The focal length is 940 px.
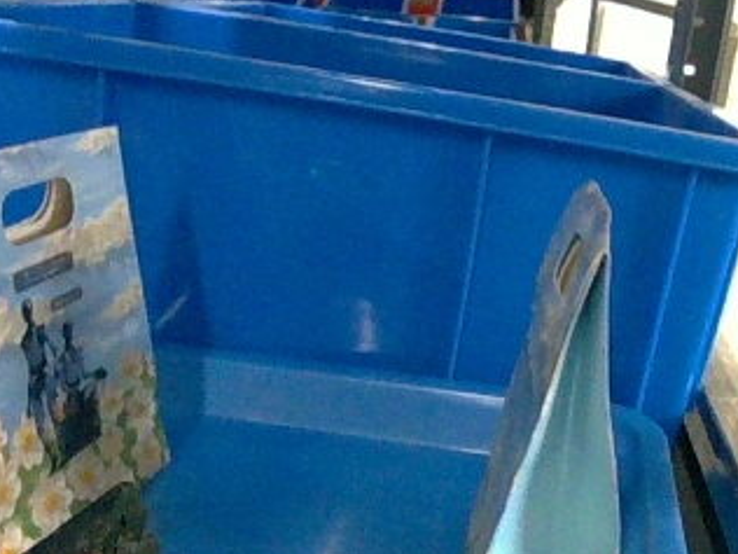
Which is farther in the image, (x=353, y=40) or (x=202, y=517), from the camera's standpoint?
(x=353, y=40)

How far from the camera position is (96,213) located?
39.1 cm

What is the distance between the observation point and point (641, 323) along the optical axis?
463mm

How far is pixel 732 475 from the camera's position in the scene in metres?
0.417

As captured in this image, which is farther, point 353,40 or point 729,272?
point 353,40

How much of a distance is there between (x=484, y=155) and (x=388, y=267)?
0.247ft

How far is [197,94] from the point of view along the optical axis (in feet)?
1.520

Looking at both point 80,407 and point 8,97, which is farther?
point 8,97

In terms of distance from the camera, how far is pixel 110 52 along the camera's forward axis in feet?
1.506

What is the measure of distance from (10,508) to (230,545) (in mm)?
87

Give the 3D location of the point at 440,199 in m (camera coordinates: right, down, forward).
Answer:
(0.035, -0.038, 0.459)

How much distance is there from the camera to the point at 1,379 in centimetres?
33.2

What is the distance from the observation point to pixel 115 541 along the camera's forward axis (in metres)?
0.090

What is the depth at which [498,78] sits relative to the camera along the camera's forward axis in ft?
2.581

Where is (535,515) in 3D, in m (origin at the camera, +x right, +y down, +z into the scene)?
(0.051, 0.074, 0.283)

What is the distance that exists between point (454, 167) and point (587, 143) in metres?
0.064

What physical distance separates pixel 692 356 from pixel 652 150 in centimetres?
11.1

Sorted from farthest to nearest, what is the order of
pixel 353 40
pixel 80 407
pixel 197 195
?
pixel 353 40, pixel 197 195, pixel 80 407

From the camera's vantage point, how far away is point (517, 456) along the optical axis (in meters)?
0.283

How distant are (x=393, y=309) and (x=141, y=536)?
38.8 centimetres

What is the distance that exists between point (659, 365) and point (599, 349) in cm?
22.6

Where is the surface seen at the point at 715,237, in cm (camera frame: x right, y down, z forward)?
(17.1, -2.0, 44.8)

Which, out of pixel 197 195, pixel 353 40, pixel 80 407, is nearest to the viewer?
pixel 80 407
